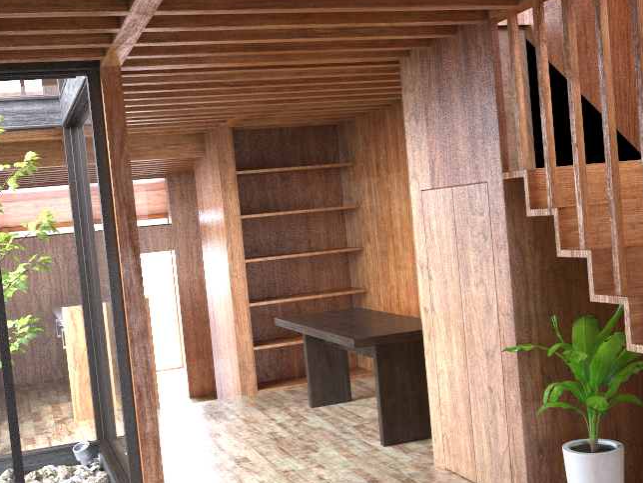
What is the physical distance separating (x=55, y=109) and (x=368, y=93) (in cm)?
222

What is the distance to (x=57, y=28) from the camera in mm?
3483

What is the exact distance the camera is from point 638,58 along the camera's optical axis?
323 cm

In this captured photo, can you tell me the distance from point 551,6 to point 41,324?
6512 millimetres

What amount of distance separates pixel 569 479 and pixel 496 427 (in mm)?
611

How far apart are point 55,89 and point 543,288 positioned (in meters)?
3.84

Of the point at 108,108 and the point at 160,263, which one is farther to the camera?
the point at 160,263

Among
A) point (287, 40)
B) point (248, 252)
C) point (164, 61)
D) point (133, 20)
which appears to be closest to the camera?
point (133, 20)

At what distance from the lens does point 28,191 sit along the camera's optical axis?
9.42 meters

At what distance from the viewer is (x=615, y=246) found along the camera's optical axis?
11.3 feet

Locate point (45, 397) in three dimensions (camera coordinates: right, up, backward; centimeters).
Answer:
(-264, -149, -837)

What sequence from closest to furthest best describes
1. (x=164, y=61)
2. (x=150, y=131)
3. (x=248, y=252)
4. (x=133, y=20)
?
(x=133, y=20), (x=164, y=61), (x=150, y=131), (x=248, y=252)

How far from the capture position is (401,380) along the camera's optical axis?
219 inches

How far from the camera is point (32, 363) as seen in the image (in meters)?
9.36

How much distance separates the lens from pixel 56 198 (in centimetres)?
952

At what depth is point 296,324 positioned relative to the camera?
251 inches

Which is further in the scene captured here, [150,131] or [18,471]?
[150,131]

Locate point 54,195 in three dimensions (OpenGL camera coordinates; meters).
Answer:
(-2.88, 0.49, -9.51)

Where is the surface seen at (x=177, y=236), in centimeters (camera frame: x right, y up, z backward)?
(-162, 5, -989)

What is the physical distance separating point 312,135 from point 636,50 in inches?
201

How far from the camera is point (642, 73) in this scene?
322 centimetres

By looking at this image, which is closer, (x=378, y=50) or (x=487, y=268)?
(x=487, y=268)

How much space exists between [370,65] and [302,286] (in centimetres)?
344
